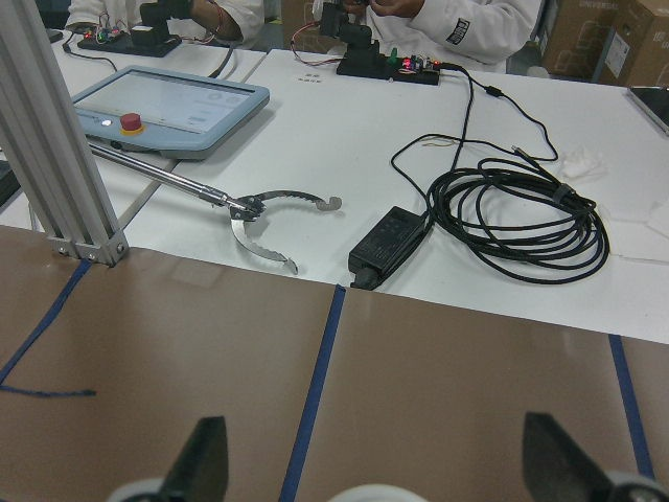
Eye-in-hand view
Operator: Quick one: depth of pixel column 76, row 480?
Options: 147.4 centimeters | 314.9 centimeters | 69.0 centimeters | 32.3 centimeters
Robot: 32.3 centimeters
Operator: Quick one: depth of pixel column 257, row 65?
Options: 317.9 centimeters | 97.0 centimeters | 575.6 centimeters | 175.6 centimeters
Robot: 97.0 centimeters
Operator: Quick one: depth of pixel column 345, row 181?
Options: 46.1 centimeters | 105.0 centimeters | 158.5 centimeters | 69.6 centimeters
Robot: 69.6 centimeters
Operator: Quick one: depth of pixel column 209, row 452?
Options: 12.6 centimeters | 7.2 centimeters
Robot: 12.6 centimeters
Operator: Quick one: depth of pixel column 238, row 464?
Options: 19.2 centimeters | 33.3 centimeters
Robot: 33.3 centimeters
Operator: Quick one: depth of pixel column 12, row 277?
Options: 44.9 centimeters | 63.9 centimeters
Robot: 44.9 centimeters
